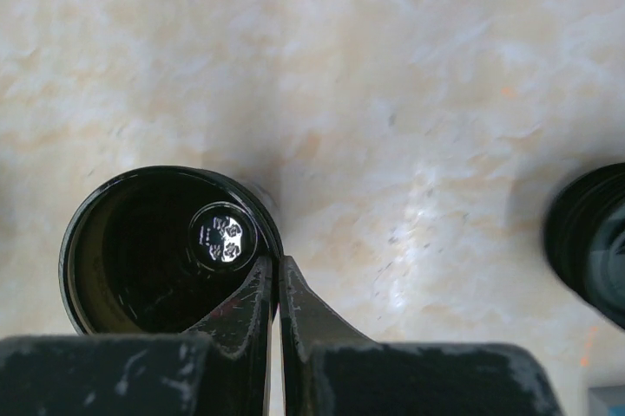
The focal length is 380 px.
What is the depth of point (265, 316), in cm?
8.7
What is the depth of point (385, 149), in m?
0.26
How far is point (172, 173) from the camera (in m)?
0.16
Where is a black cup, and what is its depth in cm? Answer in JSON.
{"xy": [171, 233], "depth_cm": 21.8}
